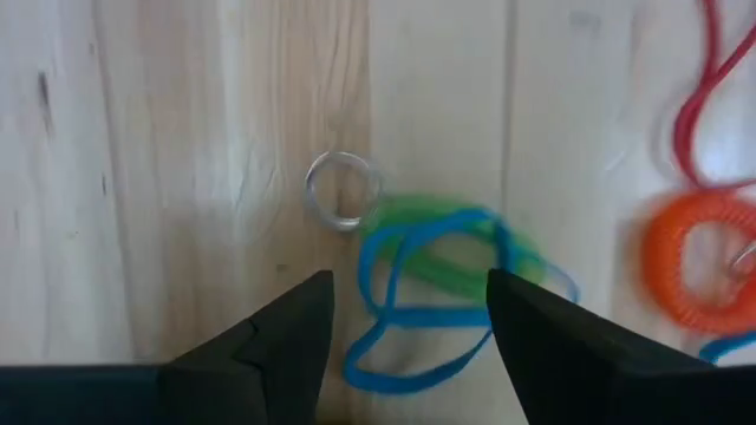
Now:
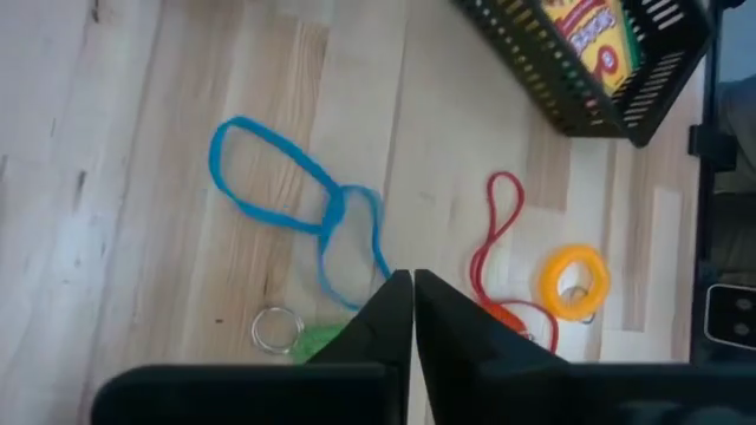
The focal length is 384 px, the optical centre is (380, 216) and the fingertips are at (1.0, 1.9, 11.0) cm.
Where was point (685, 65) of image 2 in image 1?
out of view
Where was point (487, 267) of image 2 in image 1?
[703, 130]
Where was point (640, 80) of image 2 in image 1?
out of view
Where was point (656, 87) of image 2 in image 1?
out of view
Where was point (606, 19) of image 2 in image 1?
out of view
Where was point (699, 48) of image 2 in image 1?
out of view
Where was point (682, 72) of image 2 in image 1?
out of view
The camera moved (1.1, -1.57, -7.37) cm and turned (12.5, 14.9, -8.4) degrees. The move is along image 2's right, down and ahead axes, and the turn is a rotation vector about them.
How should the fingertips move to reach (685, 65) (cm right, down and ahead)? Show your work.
Match in image 1: out of view, so can't triangulate
Estimated depth: about 23.1 cm
Right of the camera: about 18.6 cm
Down from the camera: about -9.2 cm
From the fingertips = (right, down, depth) - fingertips = (18.6, -9.2, 23.1) - (1.0, 1.9, 11.0) = (17.6, -11.1, 12.1) cm
Between the fingers? no
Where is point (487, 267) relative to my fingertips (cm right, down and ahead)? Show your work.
Match in image 1: (703, 130)
Lens distortion: small
Corrected for the turn = (703, 130) rotated by (-12.5, -14.9, 8.4) degrees = (560, 255)
Parallax in x = 560 - 487 = 73 px
Pixels from centre = 560 - 380 = 180 px
Depth = (focal length * move right - pixels from centre * move ahead) / parallax = (384 * 1.1 - 180 * (-7.37)) / 73 = (422.4 - (-1326.6)) / 73 = 1749 / 73 = 24.0 cm
Right of the camera = (x - centre x) * depth / focal length = (487 - 380) * 24.0 / 384 = 6.7 cm
Down from the camera = (y - centre y) * depth / focal length = (267 - 216) * 24.0 / 384 = 3.2 cm
From the fingertips = (right, down, depth) - fingertips = (6.7, 3.2, 24.0) - (1.0, 1.9, 11.0) = (5.7, 1.3, 13.0) cm
Between the fingers? no
